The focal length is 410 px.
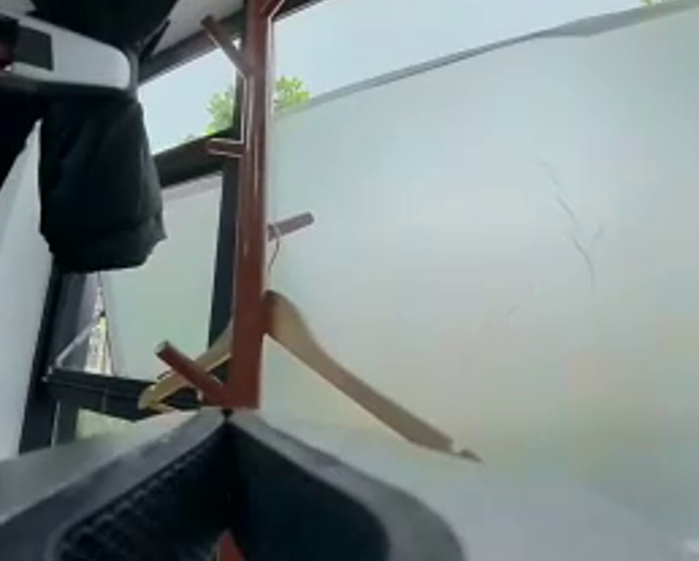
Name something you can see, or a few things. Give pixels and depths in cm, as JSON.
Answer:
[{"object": "umbrella", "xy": [85, 115], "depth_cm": 16.8}, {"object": "coat stand", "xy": [253, 239], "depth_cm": 36.6}]

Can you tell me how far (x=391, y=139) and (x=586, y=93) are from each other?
1.648 feet

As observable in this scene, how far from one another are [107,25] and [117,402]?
1.212m

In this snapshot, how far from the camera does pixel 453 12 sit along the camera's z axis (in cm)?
111.5

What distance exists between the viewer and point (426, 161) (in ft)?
3.404

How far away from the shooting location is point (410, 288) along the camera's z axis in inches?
38.82

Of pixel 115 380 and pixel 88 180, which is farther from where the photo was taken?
pixel 115 380

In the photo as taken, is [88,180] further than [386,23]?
No

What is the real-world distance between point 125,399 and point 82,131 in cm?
115.4

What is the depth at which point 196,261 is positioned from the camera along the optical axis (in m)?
1.318

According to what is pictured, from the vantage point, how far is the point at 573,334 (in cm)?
83.4

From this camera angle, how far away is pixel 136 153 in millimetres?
186

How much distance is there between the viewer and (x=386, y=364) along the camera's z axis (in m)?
0.969

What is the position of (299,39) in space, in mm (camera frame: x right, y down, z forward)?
(-146, -884, 1341)

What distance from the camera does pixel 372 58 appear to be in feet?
3.910

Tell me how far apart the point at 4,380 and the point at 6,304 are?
28.9 cm

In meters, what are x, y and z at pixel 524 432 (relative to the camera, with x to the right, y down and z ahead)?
(0.356, 0.303, 0.829)

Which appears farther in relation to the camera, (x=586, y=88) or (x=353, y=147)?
(x=353, y=147)
